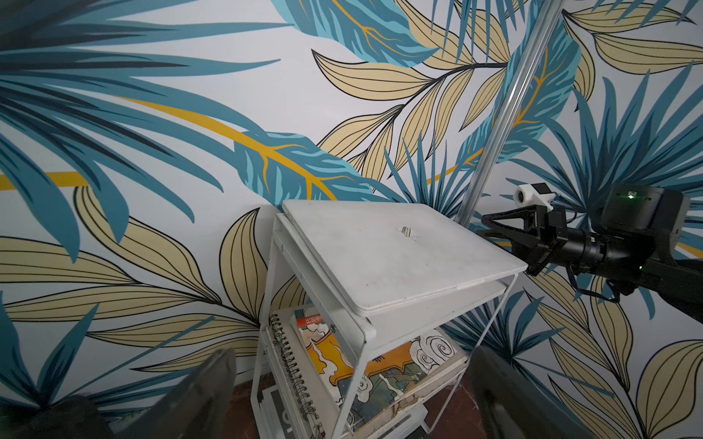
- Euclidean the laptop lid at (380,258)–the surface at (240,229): 25.6 centimeters
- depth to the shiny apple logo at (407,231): 35.3 centimeters
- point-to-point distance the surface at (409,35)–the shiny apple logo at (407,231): 34.0 centimeters
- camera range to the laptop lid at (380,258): 26.8 centimeters
